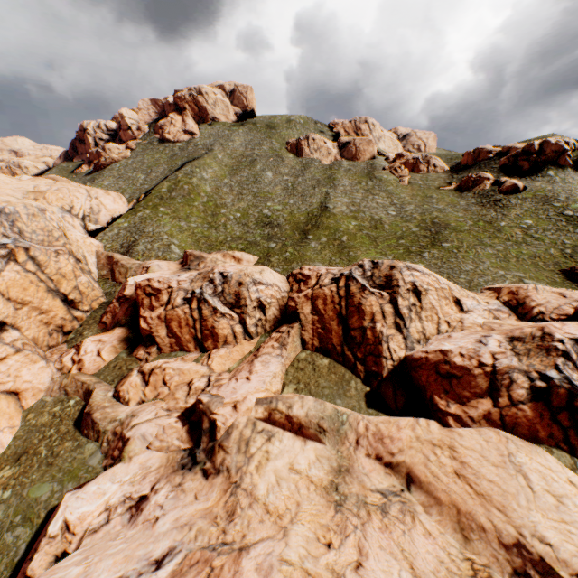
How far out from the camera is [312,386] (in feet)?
82.1

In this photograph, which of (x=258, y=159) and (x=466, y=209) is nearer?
(x=466, y=209)

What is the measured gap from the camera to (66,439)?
23.5m

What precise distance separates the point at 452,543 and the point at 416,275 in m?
20.7

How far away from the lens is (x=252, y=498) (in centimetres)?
1580

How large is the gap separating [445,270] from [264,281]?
23.7 m

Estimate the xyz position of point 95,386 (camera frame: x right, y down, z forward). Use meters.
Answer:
(-18.27, 9.15, 27.25)

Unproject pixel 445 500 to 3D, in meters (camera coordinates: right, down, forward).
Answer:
(8.56, 11.56, 15.78)

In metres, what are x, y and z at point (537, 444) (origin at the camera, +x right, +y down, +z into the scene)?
(15.54, 9.73, 18.05)

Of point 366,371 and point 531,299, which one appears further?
point 531,299

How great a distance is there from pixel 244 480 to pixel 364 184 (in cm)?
6202

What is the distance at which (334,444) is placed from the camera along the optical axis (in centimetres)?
2031

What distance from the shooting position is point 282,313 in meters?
33.4

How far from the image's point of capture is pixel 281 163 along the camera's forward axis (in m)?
76.4

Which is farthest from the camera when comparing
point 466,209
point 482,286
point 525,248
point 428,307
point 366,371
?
point 466,209

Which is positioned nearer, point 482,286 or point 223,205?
point 482,286

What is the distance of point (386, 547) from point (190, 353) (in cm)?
2336

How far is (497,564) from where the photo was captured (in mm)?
13430

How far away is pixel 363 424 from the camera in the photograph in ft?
69.4

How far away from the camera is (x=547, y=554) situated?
12.9m

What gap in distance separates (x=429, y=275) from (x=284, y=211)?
3585 centimetres

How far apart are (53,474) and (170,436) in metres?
8.63

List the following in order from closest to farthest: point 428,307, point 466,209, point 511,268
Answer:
point 428,307, point 511,268, point 466,209
